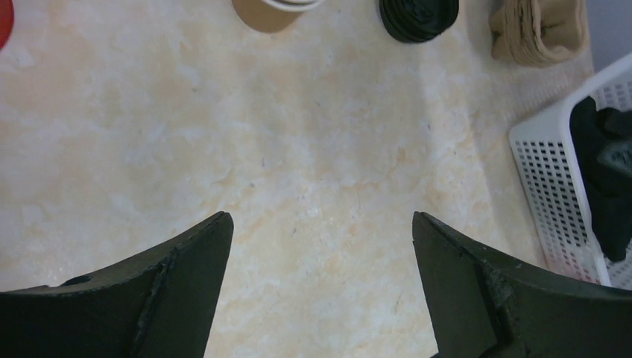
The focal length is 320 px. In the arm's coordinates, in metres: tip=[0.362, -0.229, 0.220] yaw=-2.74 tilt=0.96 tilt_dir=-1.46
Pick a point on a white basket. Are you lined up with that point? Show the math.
White basket: at (542, 148)
Where the gripper would land if lowered vertically: (247, 202)
Gap right in the image ≈ 0.365 m
Gap up in the image ≈ 0.070 m
Image right, in the arm's axes = (cos(yaw), sin(yaw)) = (cos(-2.74), sin(-2.74)) = (-0.920, -0.391)
Image up, in the arm's axes = (-sin(yaw), cos(yaw)) = (0.391, -0.920)
Move = gap right × image right + gap up × image up = 0.365 × (-0.920, -0.391) + 0.070 × (0.391, -0.920) = (-0.308, -0.207) m
New position = tip + move = (0.362, -0.229) + (-0.308, -0.207) = (0.054, -0.436) m
Distance to move = √((-0.308)² + (-0.207)²) = 0.371 m
Lined up (within 0.02 m)? 0.371 ≥ 0.02, so no
